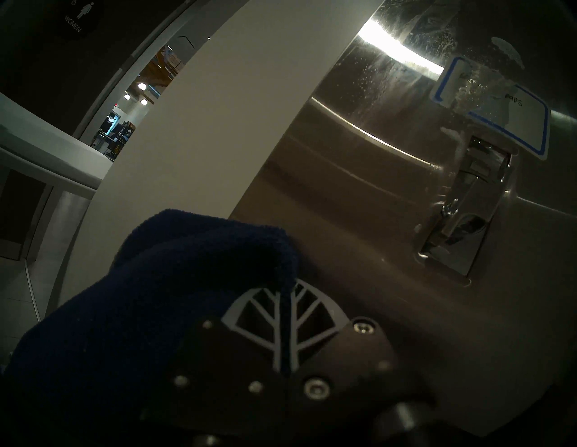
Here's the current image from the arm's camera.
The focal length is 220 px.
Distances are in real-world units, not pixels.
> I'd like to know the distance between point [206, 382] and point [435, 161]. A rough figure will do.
approximately 145 mm
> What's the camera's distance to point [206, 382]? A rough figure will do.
approximately 51 mm
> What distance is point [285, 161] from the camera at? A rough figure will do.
approximately 147 mm
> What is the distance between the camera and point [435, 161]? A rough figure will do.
approximately 116 mm
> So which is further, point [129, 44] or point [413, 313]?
point [129, 44]
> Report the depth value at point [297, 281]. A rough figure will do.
approximately 109 mm
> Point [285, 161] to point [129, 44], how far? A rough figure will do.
approximately 1732 mm
